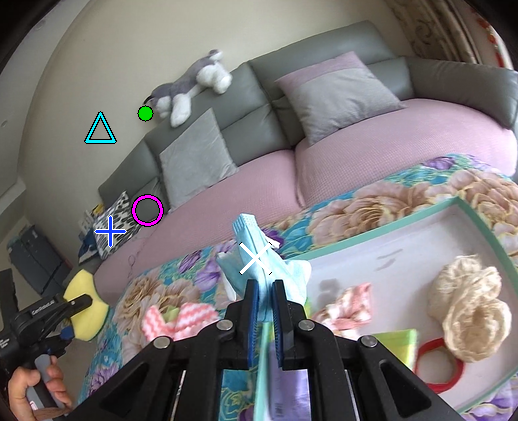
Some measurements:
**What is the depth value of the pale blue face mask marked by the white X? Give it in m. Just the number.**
0.118

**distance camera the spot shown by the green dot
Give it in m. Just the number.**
1.227

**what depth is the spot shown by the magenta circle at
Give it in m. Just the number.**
1.192

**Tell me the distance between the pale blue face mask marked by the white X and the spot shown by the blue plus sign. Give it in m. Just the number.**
1.370

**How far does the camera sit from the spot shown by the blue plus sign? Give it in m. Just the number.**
1.083

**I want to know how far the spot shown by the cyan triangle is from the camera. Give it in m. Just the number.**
1.282

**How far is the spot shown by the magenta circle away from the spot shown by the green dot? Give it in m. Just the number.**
0.733

